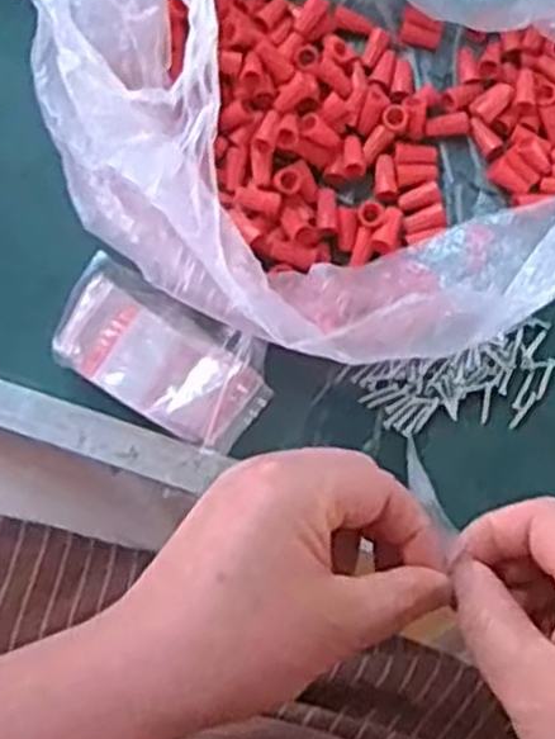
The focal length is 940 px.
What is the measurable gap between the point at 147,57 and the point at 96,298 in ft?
0.380

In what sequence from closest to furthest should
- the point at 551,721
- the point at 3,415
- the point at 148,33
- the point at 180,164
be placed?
1. the point at 551,721
2. the point at 180,164
3. the point at 148,33
4. the point at 3,415

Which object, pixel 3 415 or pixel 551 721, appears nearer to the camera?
pixel 551 721

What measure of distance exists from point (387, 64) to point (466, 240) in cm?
11.0

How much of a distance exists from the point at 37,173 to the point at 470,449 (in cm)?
25.5

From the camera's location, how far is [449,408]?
460 mm

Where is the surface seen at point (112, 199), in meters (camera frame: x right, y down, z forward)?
(-0.071, -0.074, 0.409)

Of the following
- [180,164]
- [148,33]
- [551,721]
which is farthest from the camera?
[148,33]

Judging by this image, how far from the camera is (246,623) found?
0.315m

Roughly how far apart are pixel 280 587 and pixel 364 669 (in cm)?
18.9

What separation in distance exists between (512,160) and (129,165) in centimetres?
20.3

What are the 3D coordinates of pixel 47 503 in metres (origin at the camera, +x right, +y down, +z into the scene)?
(-0.113, 0.064, 0.500)

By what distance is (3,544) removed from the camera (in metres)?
0.490

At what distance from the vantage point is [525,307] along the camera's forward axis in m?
0.405

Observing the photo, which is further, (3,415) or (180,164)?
(3,415)

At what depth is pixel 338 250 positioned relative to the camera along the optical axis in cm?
46.9

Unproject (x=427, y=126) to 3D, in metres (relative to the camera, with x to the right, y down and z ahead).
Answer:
(0.077, -0.125, 0.471)

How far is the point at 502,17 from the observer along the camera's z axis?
45.7 centimetres

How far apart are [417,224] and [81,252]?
0.165m

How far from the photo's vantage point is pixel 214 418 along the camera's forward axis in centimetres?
45.8

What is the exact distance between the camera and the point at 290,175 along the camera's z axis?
0.460 m

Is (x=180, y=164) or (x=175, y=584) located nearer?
(x=175, y=584)

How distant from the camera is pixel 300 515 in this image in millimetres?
324
